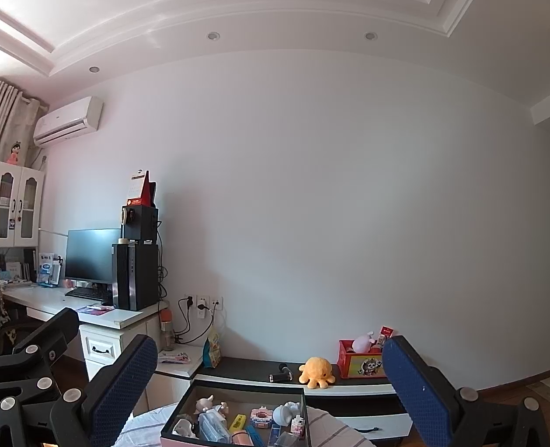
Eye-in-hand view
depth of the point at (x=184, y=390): 115.0 centimeters
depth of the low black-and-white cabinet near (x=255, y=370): 135.9 centimeters
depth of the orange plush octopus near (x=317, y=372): 121.3 centimeters
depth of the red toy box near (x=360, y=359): 128.2 centimeters
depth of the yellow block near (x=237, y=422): 46.3 centimeters
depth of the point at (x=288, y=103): 170.4 centimeters
